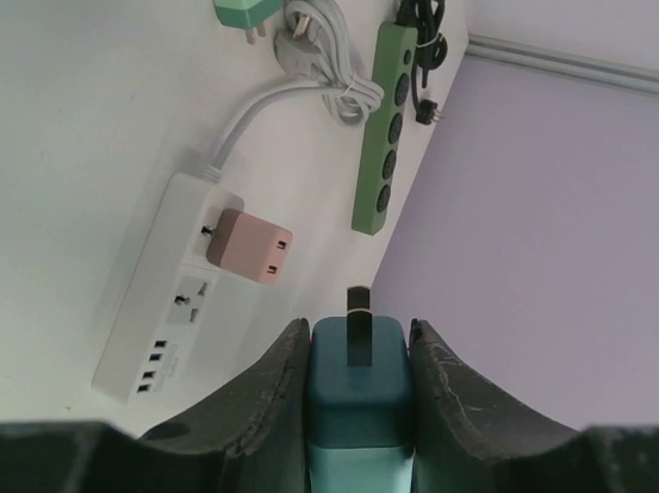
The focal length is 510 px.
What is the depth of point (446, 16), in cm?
73.1
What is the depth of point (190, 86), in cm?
32.7
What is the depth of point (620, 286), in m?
0.79
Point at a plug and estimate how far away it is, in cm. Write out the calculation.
Pixel: (250, 243)
Endpoints: (213, 232), (284, 261)
Span in pixels = √((284 − 213)² + (261 − 232)²) = 77 px
Actual span ≈ 5.2 cm
Distance from the camera = focal length × actual span ÷ span in pixels = 510 × 5.2 ÷ 77 = 34.4 cm
